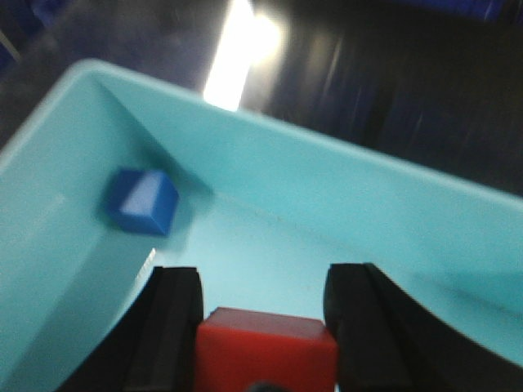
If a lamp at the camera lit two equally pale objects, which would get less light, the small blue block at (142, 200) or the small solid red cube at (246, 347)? the small blue block
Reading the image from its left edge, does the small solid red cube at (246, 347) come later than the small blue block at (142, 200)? yes
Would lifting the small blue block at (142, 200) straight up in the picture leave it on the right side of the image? no
